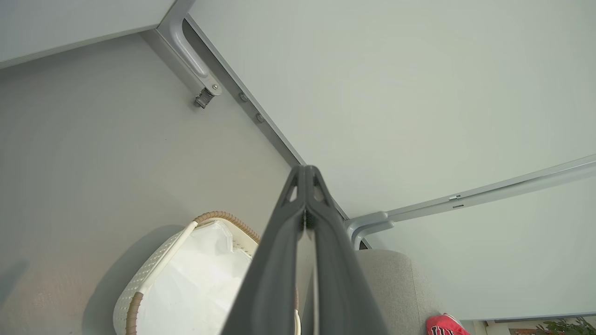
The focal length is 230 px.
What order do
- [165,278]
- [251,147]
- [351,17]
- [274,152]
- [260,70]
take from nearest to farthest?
[165,278] → [351,17] → [260,70] → [251,147] → [274,152]

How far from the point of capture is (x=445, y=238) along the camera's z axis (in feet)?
2.995

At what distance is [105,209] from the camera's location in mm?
397

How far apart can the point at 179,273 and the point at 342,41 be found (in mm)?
624

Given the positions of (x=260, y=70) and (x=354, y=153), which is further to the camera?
(x=354, y=153)

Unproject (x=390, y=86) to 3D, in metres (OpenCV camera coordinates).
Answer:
(0.248, -0.199, 0.613)

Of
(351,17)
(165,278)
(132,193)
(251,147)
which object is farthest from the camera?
(251,147)

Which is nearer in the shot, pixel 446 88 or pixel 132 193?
pixel 132 193

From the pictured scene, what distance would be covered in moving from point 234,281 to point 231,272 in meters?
0.020

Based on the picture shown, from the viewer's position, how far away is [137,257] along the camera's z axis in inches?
16.05

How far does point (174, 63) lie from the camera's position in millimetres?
629

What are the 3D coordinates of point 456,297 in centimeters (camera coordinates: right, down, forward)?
(81.9, 71.8, 114.8)

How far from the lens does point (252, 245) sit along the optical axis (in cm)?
46.2

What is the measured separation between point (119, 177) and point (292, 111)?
1.580 feet

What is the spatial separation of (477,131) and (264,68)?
2.073 ft

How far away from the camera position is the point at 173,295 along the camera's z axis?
0.376 m

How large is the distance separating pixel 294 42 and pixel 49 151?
56.2cm

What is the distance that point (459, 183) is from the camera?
746 mm

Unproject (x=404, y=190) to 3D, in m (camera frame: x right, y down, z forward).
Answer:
(0.380, 0.108, 0.815)

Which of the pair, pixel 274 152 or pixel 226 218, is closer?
pixel 226 218

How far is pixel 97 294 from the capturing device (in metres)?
0.346

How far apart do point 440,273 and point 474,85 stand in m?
0.915

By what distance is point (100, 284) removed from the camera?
35.4 centimetres
